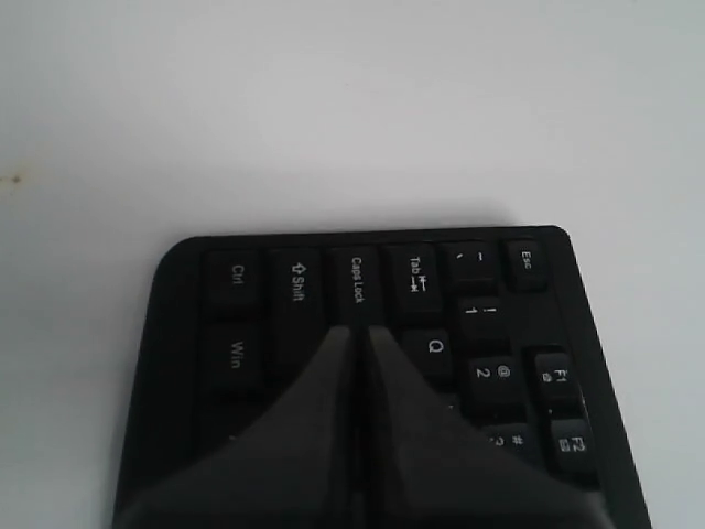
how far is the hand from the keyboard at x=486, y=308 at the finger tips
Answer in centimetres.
6.6

